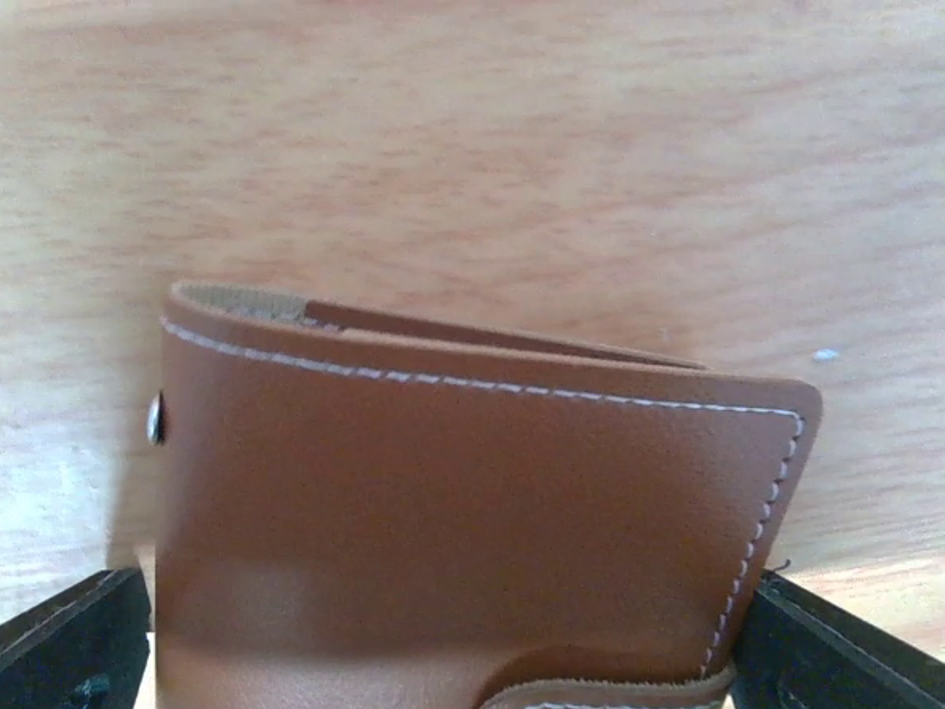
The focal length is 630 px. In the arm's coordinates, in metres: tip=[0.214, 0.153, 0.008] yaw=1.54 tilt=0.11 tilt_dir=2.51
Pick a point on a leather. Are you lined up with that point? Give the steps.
Leather: pixel (430, 520)
Spot straight below the gripper: (432, 602)
Gap right in the image ≈ -0.001 m
Gap up in the image ≈ 0.027 m
Image right, in the arm's axes = (cos(yaw), sin(yaw)) = (cos(1.54), sin(1.54)) = (0.031, 1.000)
Image up, in the arm's axes = (-sin(yaw), cos(yaw)) = (-1.000, 0.031)
Move = gap right * image right + gap up * image up = -0.001 * (0.031, 1.000) + 0.027 * (-1.000, 0.031) = (-0.027, 0.000) m
Target = tip + move = (0.214, 0.153) + (-0.027, 0.000) = (0.187, 0.153) m
Distance to move = sqrt((-0.027)^2 + 0.000^2) = 0.027 m
Lined up (within 0.02 m)? 0.027 >= 0.02, so no
